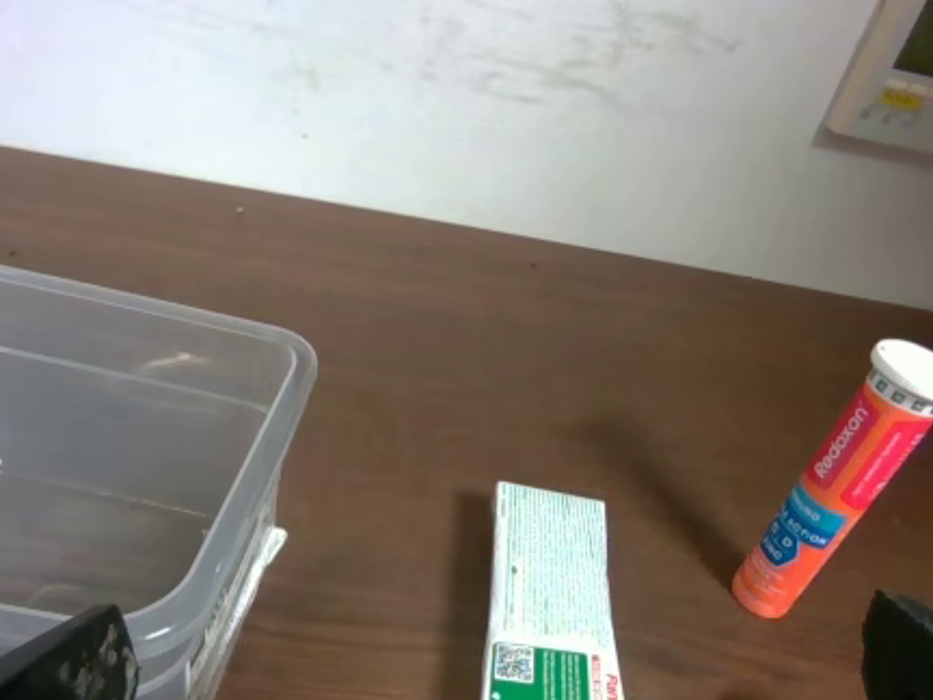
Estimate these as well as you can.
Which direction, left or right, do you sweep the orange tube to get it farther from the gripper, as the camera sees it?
right
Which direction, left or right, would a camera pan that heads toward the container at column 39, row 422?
left
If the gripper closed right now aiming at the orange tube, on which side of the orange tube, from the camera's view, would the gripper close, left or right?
left
